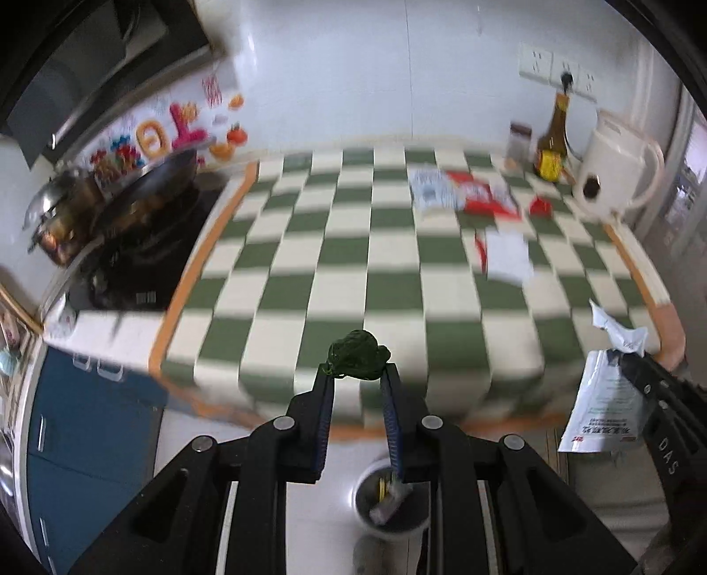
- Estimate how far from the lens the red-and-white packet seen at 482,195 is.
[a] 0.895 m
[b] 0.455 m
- [b]
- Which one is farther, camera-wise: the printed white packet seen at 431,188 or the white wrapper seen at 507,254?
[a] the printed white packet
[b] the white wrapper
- [a]
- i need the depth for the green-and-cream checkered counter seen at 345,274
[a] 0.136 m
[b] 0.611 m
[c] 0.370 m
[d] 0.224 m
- [c]
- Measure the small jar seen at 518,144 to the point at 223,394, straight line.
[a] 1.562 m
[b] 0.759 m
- [b]
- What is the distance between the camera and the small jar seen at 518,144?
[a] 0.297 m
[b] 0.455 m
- [b]
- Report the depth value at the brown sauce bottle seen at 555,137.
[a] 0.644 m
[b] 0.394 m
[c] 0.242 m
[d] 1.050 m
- [b]
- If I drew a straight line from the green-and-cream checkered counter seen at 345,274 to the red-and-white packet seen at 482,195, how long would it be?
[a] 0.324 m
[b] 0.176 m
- [a]
